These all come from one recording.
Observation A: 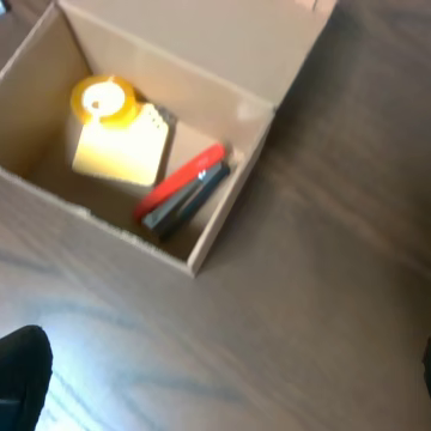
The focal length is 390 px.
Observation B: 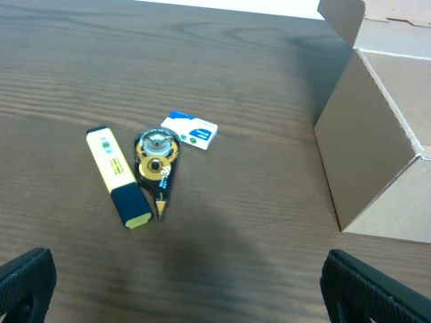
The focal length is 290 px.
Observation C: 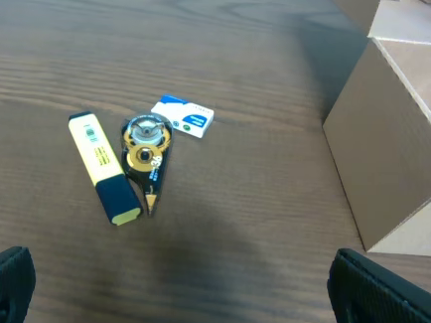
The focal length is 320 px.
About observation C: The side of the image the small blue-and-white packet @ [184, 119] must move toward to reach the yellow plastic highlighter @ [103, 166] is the left.
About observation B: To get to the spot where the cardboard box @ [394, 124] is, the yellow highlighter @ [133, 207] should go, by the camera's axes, 187 mm to the right, 63 mm up and 36 mm back.
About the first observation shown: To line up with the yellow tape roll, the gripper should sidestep left.
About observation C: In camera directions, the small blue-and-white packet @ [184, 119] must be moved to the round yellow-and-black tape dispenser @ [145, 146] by 33 mm to the left, 26 mm down and 27 mm back.
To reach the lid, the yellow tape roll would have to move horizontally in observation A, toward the right.
